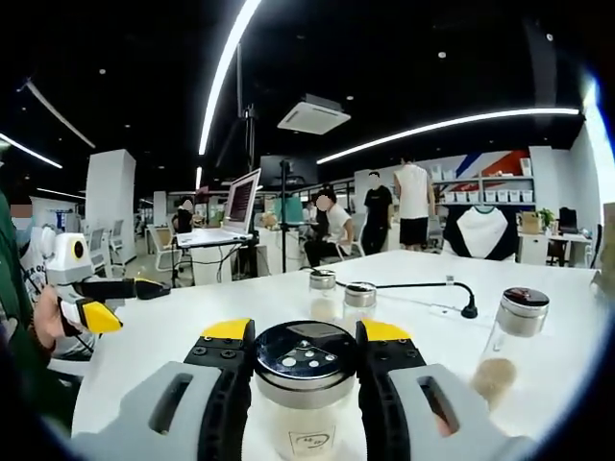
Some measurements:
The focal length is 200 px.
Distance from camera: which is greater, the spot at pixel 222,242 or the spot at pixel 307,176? The spot at pixel 307,176.
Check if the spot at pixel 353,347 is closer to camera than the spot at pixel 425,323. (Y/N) Y.
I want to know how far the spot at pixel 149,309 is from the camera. Approximately 0.31m.
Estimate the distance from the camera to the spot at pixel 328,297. Approximately 0.32m.
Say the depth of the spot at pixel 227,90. Approximately 2.11m.
